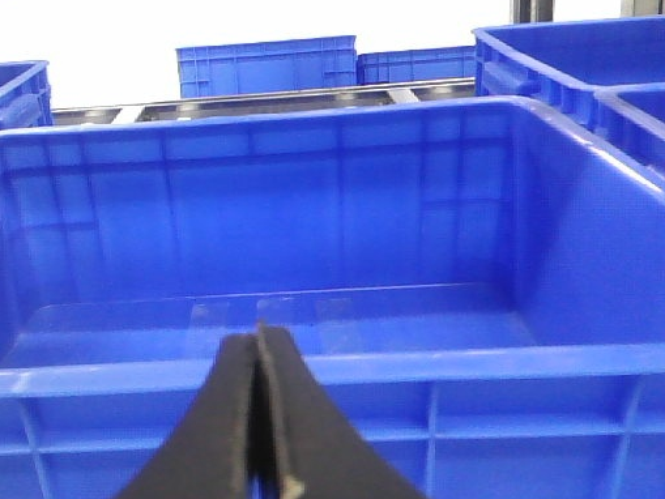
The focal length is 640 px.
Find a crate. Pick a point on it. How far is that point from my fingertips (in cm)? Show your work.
Where the fingertips would meet: at (260, 379), depth ≈ 11.7 cm
Crate: at (322, 62), depth ≈ 153.6 cm
Ahead = object depth − fingertip depth = 153.6 − 11.7 = 141.9 cm
Right of the fingertips ≈ 18.3 cm
Down from the fingertips ≈ -36.9 cm
Straight-line distance = √(ahead² + right² + down²) = √(141.9² + 18.3² + (-36.9)²) = 147.8 cm
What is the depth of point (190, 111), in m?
1.19
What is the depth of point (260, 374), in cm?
9.7
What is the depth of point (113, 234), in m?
0.54
